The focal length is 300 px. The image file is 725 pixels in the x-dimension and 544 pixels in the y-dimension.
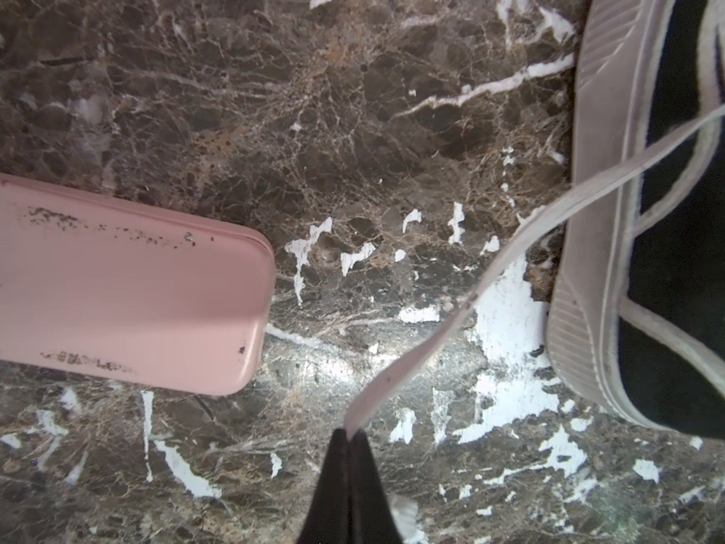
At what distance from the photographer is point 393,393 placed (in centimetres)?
17.9

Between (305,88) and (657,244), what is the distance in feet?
0.524

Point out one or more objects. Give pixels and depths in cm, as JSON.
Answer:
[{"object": "pink case", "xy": [87, 278], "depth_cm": 11.4}]

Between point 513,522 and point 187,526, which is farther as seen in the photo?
point 513,522

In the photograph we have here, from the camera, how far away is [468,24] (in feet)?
0.474

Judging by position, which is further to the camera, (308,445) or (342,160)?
(308,445)

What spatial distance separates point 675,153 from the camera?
123 mm

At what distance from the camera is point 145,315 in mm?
120

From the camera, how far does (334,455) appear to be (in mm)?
80

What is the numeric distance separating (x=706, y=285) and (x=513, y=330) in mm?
81

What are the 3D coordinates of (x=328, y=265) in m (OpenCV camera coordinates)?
(-0.019, -0.003, 0.159)

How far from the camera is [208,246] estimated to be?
0.393 ft

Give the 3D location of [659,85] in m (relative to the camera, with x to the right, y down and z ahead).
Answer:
(0.115, -0.068, 0.125)

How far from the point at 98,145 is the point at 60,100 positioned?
2.1cm

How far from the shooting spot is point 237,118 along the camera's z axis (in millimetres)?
138

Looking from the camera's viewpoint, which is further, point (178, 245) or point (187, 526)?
point (187, 526)

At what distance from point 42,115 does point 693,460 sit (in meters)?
0.432

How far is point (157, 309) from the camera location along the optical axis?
0.120m
